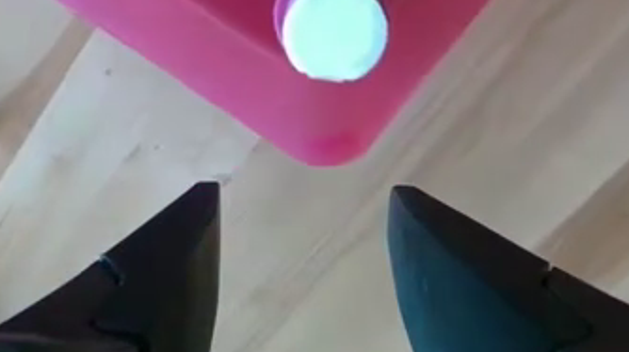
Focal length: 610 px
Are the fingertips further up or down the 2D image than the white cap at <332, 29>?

down

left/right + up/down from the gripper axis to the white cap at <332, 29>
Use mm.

right 11 millimeters; up 23 millimeters

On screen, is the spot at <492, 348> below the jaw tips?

yes

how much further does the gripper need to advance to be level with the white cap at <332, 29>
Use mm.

58 millimeters

